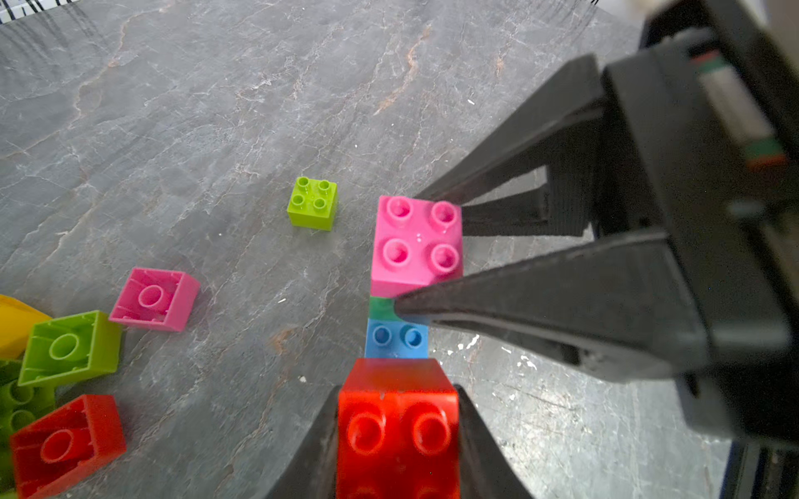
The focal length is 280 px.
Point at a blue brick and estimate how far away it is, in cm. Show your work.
Position in the image: (395, 338)
Edges: (366, 338), (427, 339)
Size in the image = √((427 − 366)² + (339 − 338)²) = 61 px
Physical size ≈ 2.8 cm
Depth = focal length × physical size ÷ size in the image = 280 × 2.8 ÷ 61 = 12.9 cm
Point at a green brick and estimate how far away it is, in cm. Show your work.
Position in the image: (314, 196)
Edges: (289, 199), (336, 207)
Size in the image = √((336 − 289)² + (207 − 199)²) = 48 px
Physical size ≈ 3.5 cm
Depth = focal length × physical size ÷ size in the image = 280 × 3.5 ÷ 48 = 20.4 cm
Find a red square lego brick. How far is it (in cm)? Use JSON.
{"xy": [398, 396], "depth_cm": 7.4}
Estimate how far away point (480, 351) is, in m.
0.202
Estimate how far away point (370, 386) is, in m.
0.077
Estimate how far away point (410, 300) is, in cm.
9.8
